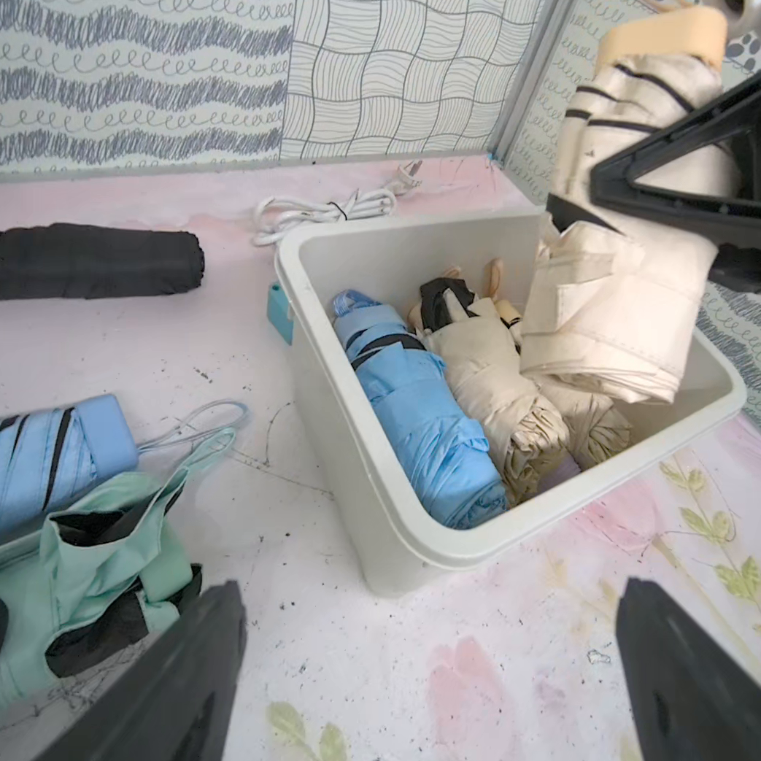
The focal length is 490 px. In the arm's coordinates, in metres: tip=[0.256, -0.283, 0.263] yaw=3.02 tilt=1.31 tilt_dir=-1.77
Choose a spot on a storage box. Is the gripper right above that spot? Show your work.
Storage box: pixel (380, 257)
Where the gripper would land: below the image
Error right in the image ≈ -0.007 m
Error up in the image ≈ 0.263 m
Image right, in the arm's axes = (cos(yaw), sin(yaw)) = (cos(3.02), sin(3.02)) = (-0.993, 0.121)
Image up, in the arm's axes = (-sin(yaw), cos(yaw)) = (-0.121, -0.993)
Move = error right * image right + error up * image up = -0.007 * (-0.993, 0.121) + 0.263 * (-0.121, -0.993) = (-0.025, -0.262) m
Target = tip + move = (0.256, -0.283) + (-0.025, -0.262) = (0.231, -0.545) m
Length of the move = sqrt((-0.025)^2 + (-0.262)^2) = 0.263 m
Lined up (within 0.02 m)? 0.263 >= 0.02, so no
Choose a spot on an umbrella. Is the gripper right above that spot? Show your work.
Umbrella: pixel (434, 435)
Where the gripper would land: below the image
Error right in the image ≈ 0.041 m
Error up in the image ≈ 0.143 m
Image right, in the arm's axes = (cos(yaw), sin(yaw)) = (cos(3.02), sin(3.02)) = (-0.993, 0.121)
Image up, in the arm's axes = (-sin(yaw), cos(yaw)) = (-0.121, -0.993)
Move = error right * image right + error up * image up = 0.041 * (-0.993, 0.121) + 0.143 * (-0.121, -0.993) = (-0.058, -0.137) m
Target = tip + move = (0.256, -0.283) + (-0.058, -0.137) = (0.198, -0.420) m
Length of the move = sqrt((-0.058)^2 + (-0.137)^2) = 0.149 m
Lined up (within 0.02 m)? 0.149 >= 0.02, so no
